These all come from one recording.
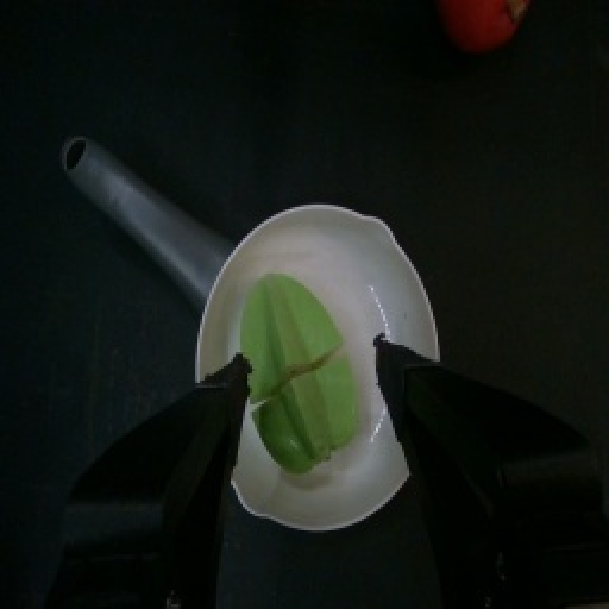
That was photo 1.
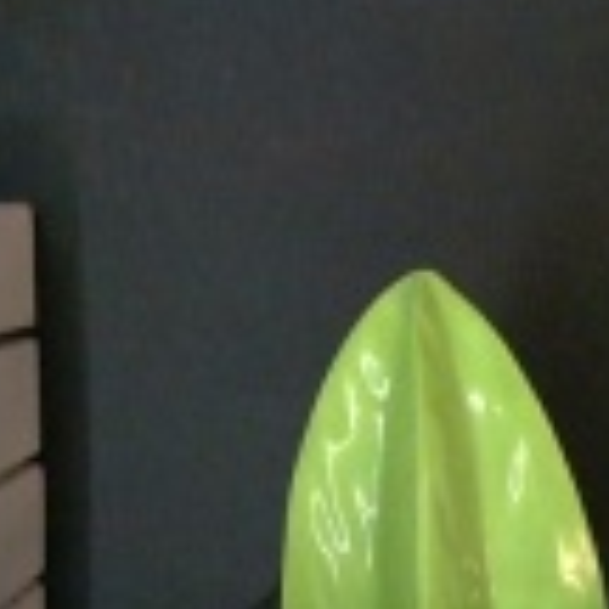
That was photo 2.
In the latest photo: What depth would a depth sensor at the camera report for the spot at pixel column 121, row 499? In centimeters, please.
approximately 20.8 cm

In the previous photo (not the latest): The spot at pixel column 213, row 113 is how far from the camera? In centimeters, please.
approximately 19.8 cm

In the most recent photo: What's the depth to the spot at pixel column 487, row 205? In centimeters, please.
approximately 18.4 cm

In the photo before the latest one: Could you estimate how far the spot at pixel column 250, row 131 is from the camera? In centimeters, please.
approximately 19.7 cm

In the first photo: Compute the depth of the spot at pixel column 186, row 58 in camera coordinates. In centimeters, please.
approximately 20.2 cm

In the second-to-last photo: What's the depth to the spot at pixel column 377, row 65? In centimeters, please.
approximately 20.2 cm

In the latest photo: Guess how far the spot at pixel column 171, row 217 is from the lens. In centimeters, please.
approximately 20.0 cm

